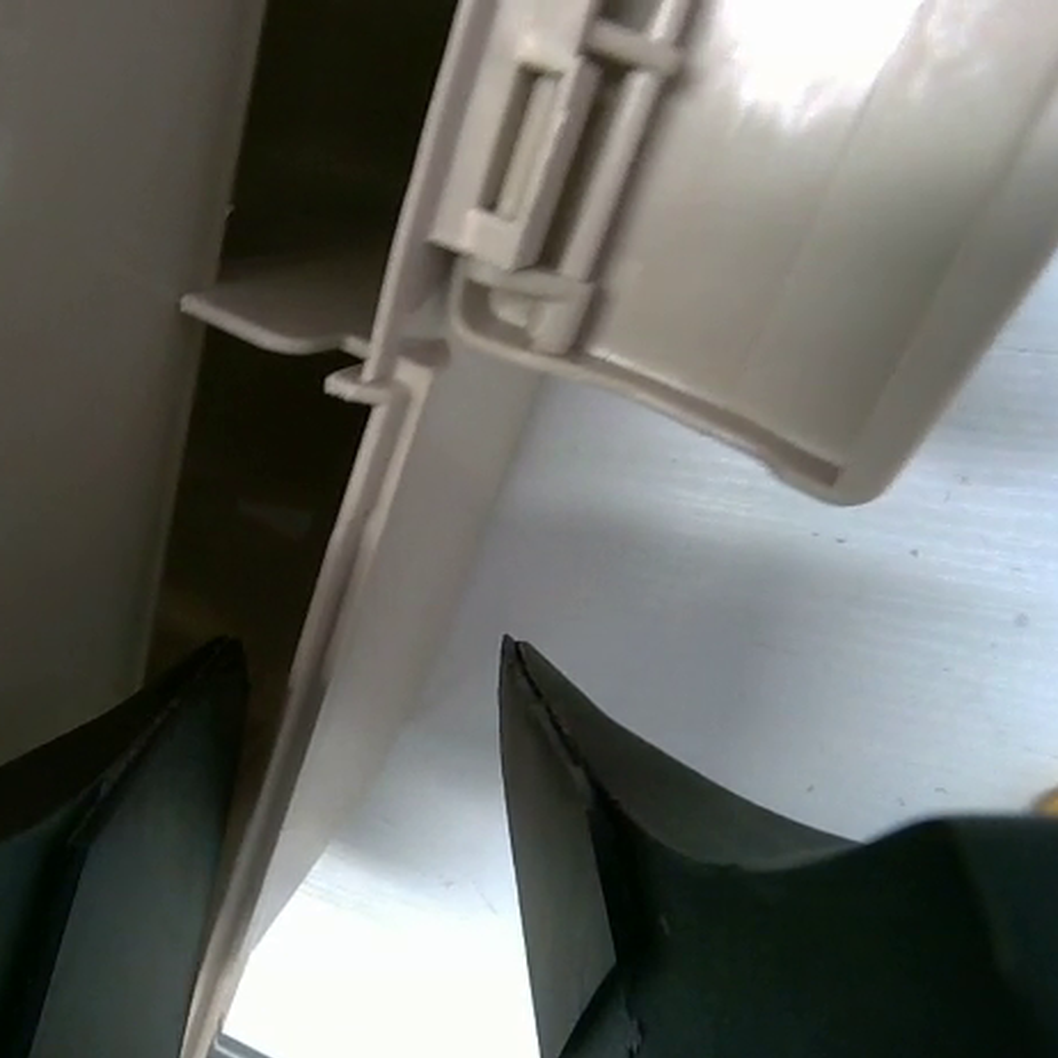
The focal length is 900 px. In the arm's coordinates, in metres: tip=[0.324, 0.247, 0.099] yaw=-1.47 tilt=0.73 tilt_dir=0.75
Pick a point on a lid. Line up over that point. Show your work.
Lid: pixel (766, 218)
Spot straight below the gripper: (541, 537)
Gap right in the picture ≈ 0.056 m
Gap up in the picture ≈ 0.069 m
Picture right, in the arm's axes = (cos(yaw), sin(yaw)) = (cos(-1.47), sin(-1.47)) = (0.101, -0.995)
Picture up, in the arm's axes = (-sin(yaw), cos(yaw)) = (0.995, 0.101)
Move = gap right × picture right + gap up × picture up = 0.056 × (0.101, -0.995) + 0.069 × (0.995, 0.101) = (0.074, -0.049) m
Goal = tip + move = (0.324, 0.247) + (0.074, -0.049) = (0.398, 0.198) m
Distance to move = √(0.074² + (-0.049)²) = 0.089 m
Lined up before the move (within 0.02 m)? 0.089 ≥ 0.02, so no
